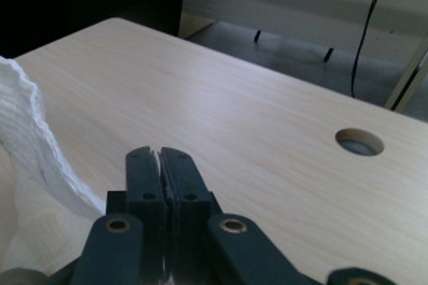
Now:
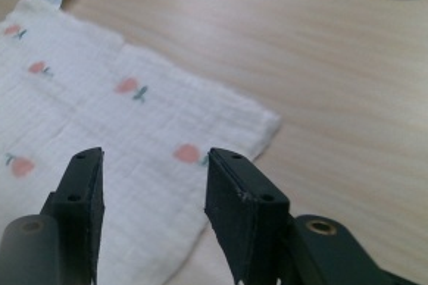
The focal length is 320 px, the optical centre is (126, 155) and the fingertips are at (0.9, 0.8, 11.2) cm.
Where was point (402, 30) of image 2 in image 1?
[356, 176]
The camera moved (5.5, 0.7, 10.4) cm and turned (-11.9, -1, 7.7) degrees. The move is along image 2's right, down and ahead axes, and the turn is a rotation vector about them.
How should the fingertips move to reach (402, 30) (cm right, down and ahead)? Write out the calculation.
In image 1: (356, 176)
Lens distortion: small
With the camera's turn undone = (356, 176) rotated by (11.9, 1, -7.7) degrees = (365, 77)
Shift in y = 77 - 30 = 47 px
Pixels from centre = 77 - 155 = -78 px
Depth = (focal length * move down - pixels from centre * move ahead) / shift = (320 * 0.7 - (-78) * 10.4) / 47 = (224 - (-811.2)) / 47 = 1035.2 / 47 = 22.0 cm
Right of the camera: about 19.1 cm
Down from the camera: about -8.7 cm
From the fingertips = (right, down, depth) - fingertips = (19.1, -8.7, 22.0) - (0.9, 0.8, 11.2) = (18.2, -9.5, 10.8) cm
Would closing now pinch that exact spot? no
